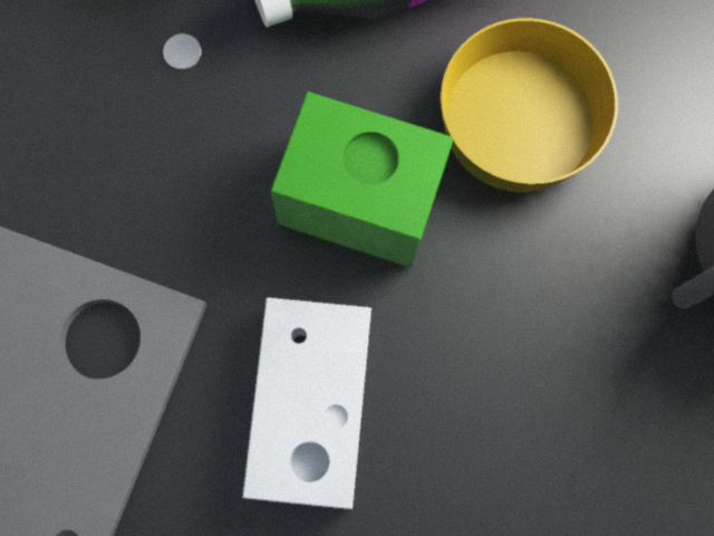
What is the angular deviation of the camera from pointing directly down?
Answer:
13°
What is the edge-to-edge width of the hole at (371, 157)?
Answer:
1 in
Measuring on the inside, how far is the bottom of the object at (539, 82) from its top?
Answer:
1 in
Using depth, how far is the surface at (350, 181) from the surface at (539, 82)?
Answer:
5 in
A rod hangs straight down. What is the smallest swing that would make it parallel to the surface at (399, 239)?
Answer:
0°
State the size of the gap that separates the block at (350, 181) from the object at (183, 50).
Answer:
3 in
